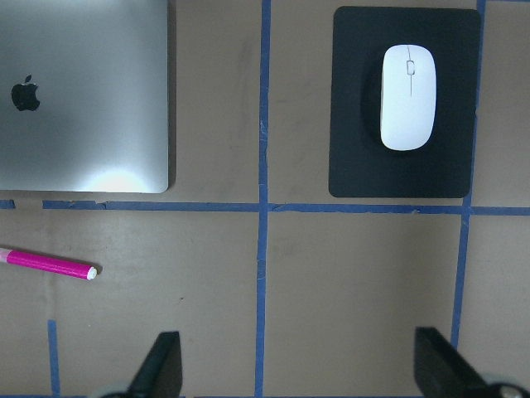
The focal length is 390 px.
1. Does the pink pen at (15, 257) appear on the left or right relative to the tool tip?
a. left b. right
a
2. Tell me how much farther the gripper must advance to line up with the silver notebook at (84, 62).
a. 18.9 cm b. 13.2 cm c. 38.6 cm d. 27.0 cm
d
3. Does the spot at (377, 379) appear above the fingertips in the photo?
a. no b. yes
a
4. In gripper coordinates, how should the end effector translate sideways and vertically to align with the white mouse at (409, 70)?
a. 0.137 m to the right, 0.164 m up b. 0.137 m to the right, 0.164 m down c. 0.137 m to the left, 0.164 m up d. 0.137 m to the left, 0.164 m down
a
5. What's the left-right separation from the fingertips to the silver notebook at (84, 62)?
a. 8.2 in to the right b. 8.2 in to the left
b
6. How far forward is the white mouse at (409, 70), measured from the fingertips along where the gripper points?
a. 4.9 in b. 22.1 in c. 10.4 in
c
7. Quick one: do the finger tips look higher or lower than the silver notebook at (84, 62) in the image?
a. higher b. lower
b
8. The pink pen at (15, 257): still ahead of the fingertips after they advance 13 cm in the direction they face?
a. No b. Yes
b
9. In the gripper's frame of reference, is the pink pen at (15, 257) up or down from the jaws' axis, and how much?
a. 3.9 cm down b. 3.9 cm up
a
